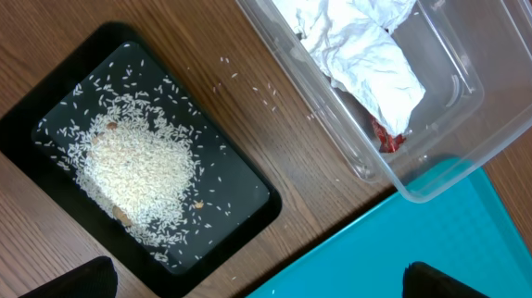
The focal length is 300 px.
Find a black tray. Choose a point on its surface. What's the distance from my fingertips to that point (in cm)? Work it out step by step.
Where the fingertips would meet: at (259, 273), depth ~ 9.5 cm
Black tray: at (115, 45), depth ~ 33.1 cm
Forward = object depth - fingertip depth = 33.1 - 9.5 = 23.6 cm
Right of the fingertips ~ -16.2 cm
Down from the fingertips ~ -16.9 cm
Total distance = sqrt(forward**2 + right**2 + down**2) = sqrt(23.6**2 + (-16.2)**2 + (-16.9)**2) = 33.2 cm
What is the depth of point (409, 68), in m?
0.31
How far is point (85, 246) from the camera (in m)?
0.37
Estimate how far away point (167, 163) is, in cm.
35.8
